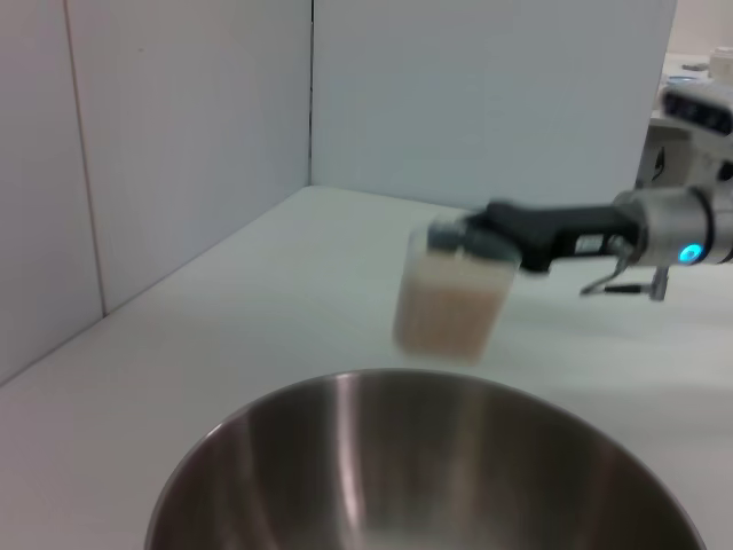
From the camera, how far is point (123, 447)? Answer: 17.6 inches.
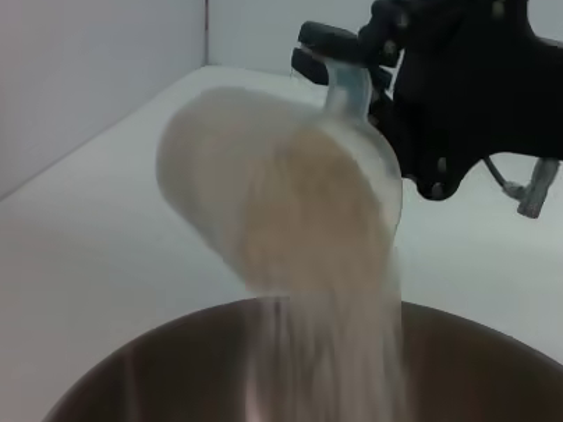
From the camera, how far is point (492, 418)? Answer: 13.9 inches.
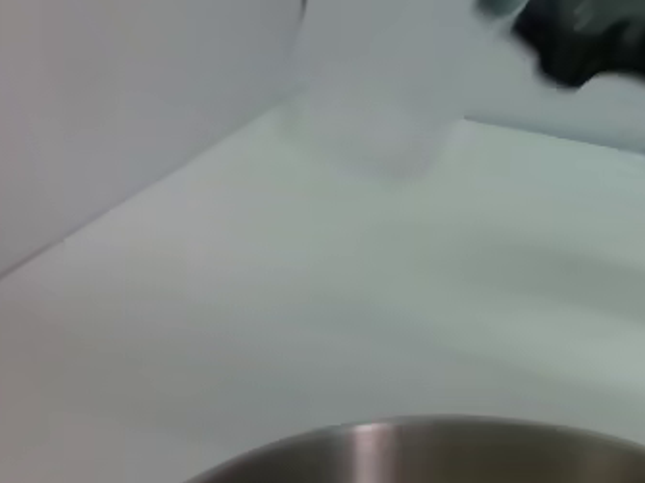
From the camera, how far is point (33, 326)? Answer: 22.5 inches.
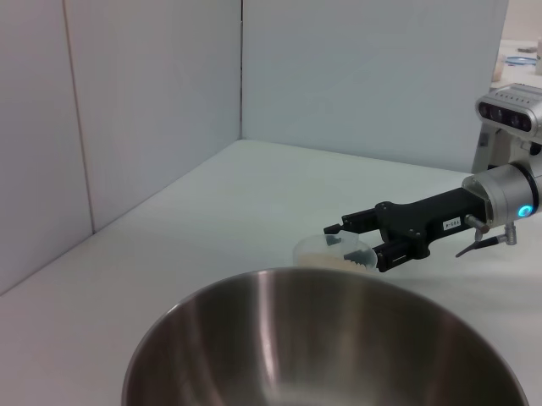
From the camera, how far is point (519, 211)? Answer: 18.3 inches.
